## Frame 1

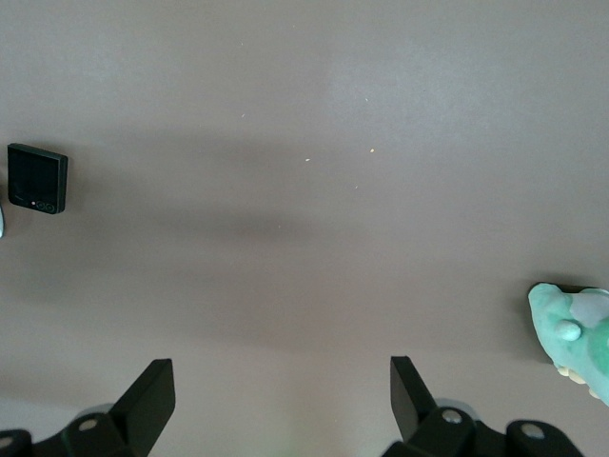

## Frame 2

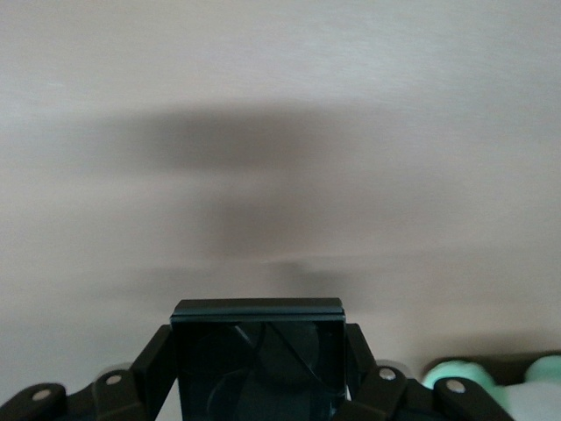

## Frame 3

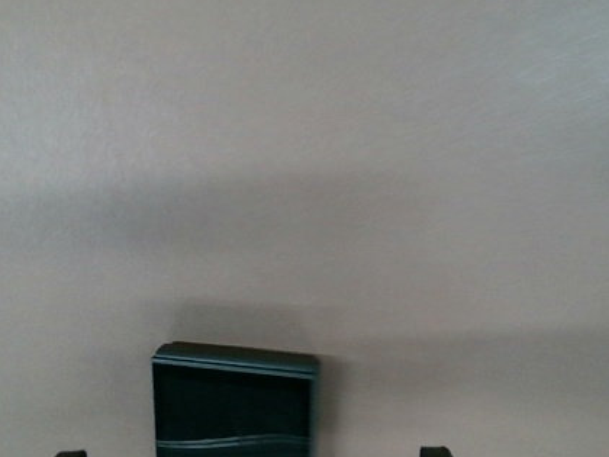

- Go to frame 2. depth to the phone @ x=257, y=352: 13.9 centimeters
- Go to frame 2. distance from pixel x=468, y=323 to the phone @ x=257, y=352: 13.7 centimeters
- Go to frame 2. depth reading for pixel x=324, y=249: 19.1 centimeters
